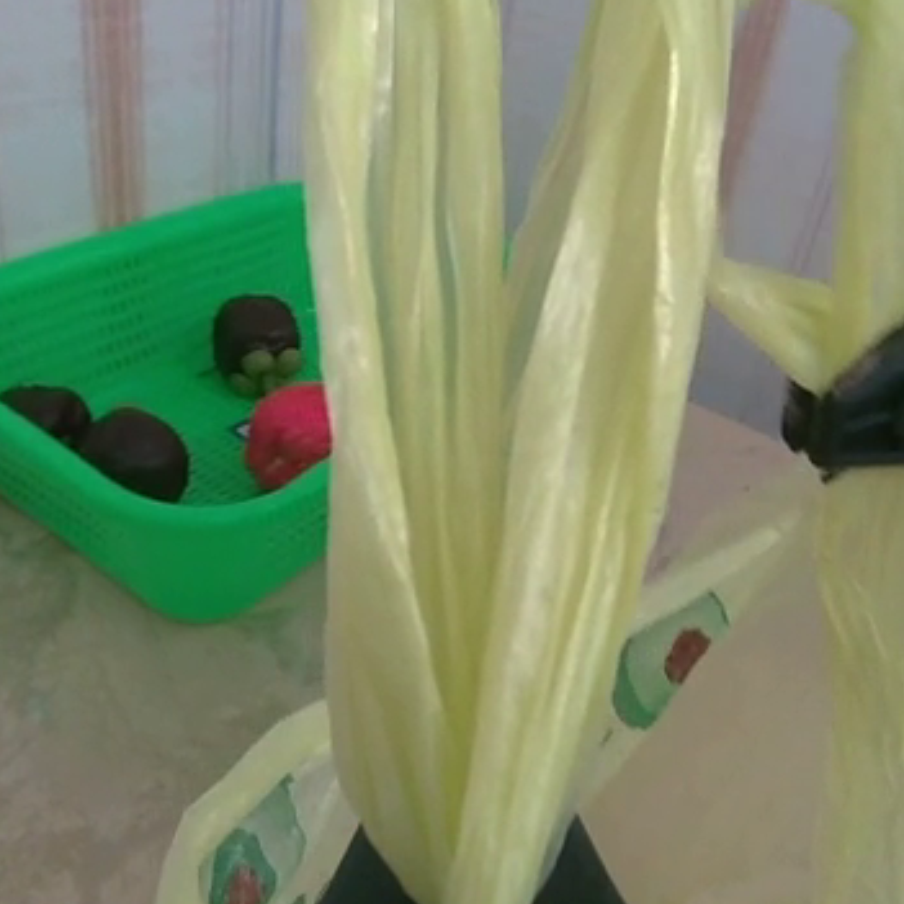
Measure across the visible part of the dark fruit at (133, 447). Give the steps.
Physical size ≈ 5.6 cm
Edges: (94, 424), (187, 480)
Size in pixels = sqrt((187 - 94)^2 + (480 - 424)^2) = 109 px
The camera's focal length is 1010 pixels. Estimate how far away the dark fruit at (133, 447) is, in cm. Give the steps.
Depth = focal length * physical size / size in pixels = 1010 * 5.6 / 109 = 51.9 cm
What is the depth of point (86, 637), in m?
0.476
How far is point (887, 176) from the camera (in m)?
0.140
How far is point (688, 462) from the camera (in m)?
0.675
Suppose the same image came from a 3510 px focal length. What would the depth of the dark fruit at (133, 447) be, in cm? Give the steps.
Depth = focal length * physical size / size in pixels = 3510 * 5.6 / 109 = 180.3 cm
